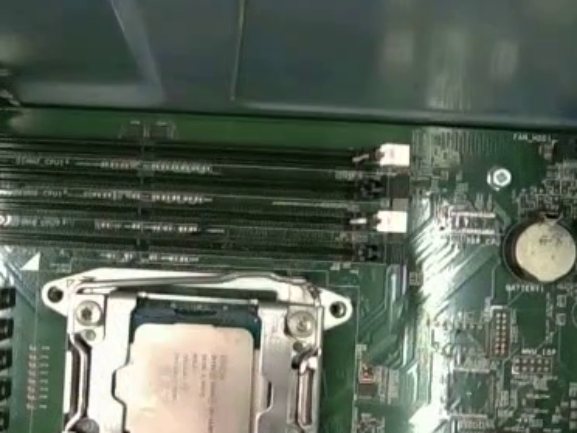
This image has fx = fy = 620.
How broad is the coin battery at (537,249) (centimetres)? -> 2.3cm
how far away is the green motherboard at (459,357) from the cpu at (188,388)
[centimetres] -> 9.2cm
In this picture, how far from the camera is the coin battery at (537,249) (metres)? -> 0.202m
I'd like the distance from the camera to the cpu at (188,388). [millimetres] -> 200mm
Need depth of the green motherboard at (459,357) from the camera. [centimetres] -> 20.7cm
